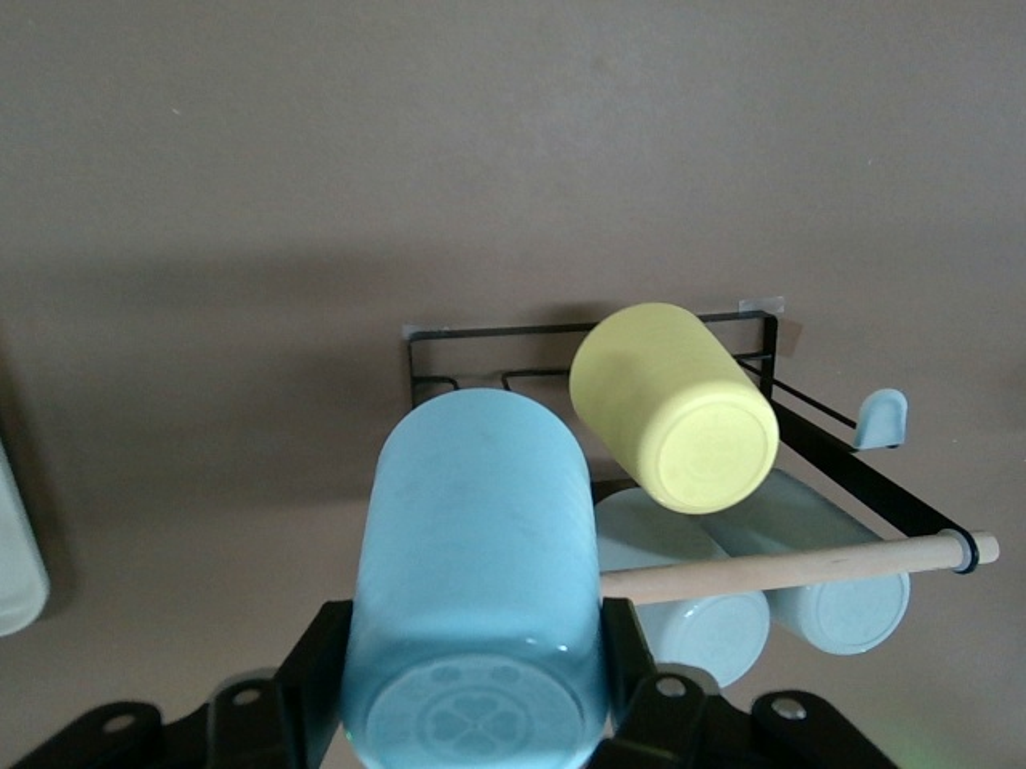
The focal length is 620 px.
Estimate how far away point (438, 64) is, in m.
0.33
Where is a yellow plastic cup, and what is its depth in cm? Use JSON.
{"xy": [670, 404], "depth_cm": 23.0}
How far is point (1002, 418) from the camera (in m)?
0.46
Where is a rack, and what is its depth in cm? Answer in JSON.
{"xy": [935, 543], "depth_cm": 25.9}
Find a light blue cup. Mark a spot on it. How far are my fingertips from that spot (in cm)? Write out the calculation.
Where the fingertips would meet: at (479, 626), depth ~ 16.4 cm
Light blue cup: at (475, 652), depth ~ 11.2 cm
Ahead = object depth - fingertip depth = 11.2 - 16.4 = -5.2 cm
Right of the fingertips ~ 0.3 cm
Down from the fingertips ~ -1.5 cm
Straight-line distance = sqrt(ahead**2 + right**2 + down**2) = sqrt((-5.2)**2 + 0.3**2 + (-1.5)**2) = 5.4 cm
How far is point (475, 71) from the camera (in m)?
0.33
